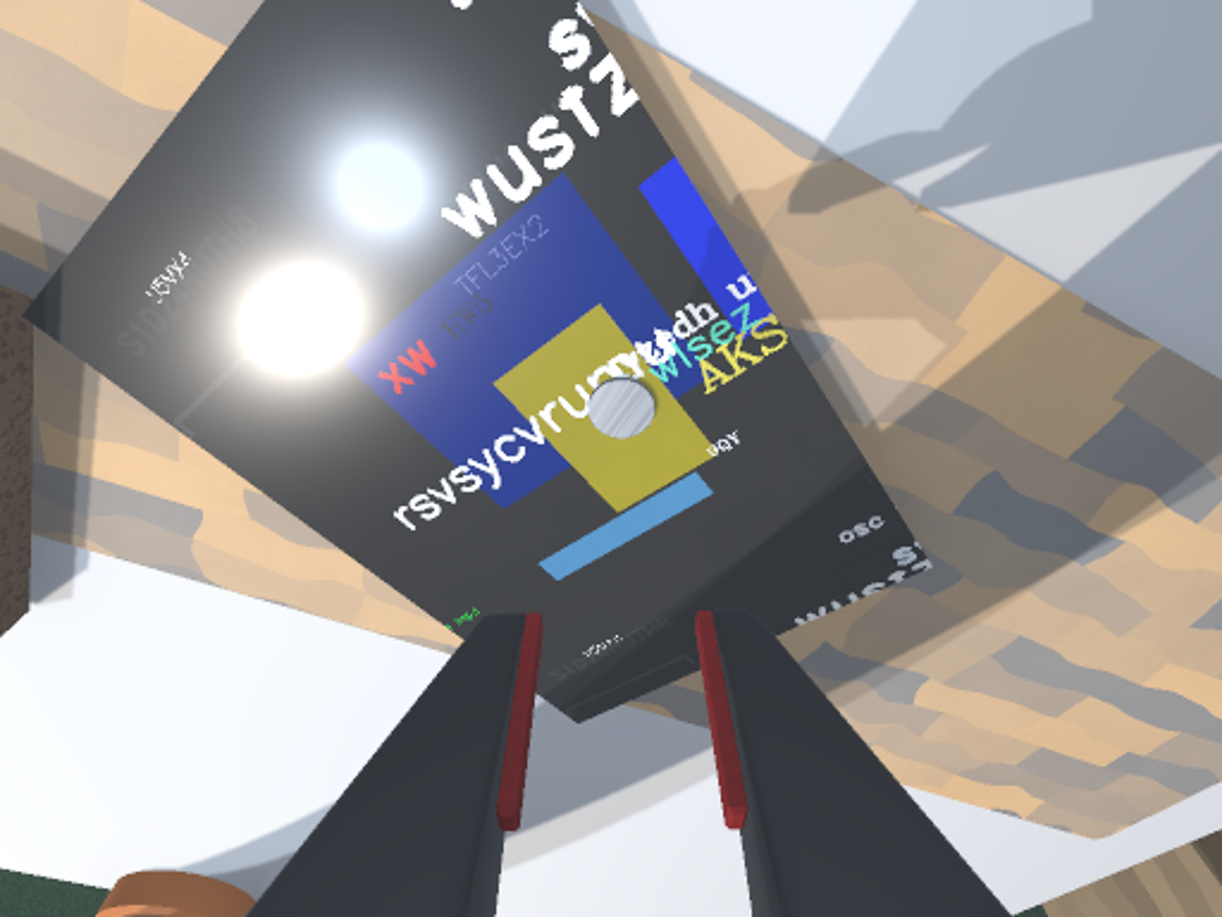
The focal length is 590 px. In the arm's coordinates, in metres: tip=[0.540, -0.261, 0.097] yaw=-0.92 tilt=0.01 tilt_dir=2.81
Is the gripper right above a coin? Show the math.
Coin: pixel (621, 407)
Spot straight below the gripper: (617, 365)
Error right in the image ≈ 0.002 m
Error up in the image ≈ -0.011 m
Image right, in the arm's axes = (cos(yaw), sin(yaw)) = (cos(-0.92), sin(-0.92)) = (0.606, -0.796)
Image up, in the arm's axes = (-sin(yaw), cos(yaw)) = (0.796, 0.606)
Move = error right · image right + error up · image up = 0.002 · (0.606, -0.796) + (-0.011) · (0.796, 0.606) = (-0.008, -0.008) m
New position = tip + move = (0.540, -0.261) + (-0.008, -0.008) = (0.532, -0.269) m
Length of the move = √((-0.008)² + (-0.008)²) = 0.011 m
Lined up (within 0.02 m)? 0.011 < 0.02, so yes
